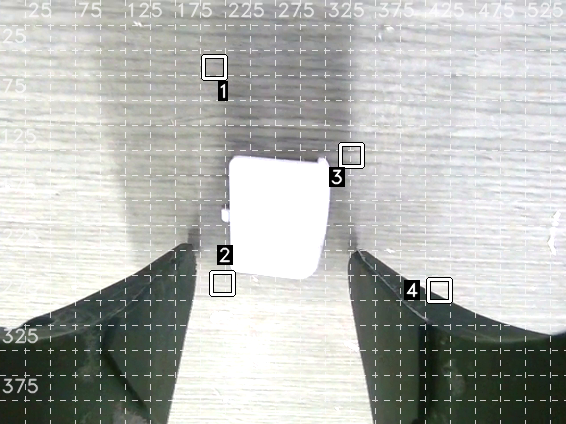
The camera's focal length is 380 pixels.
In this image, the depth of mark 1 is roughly 11.8cm.
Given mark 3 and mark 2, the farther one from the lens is mark 2.
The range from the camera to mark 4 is 16.7cm.
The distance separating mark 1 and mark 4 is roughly 12.9cm.
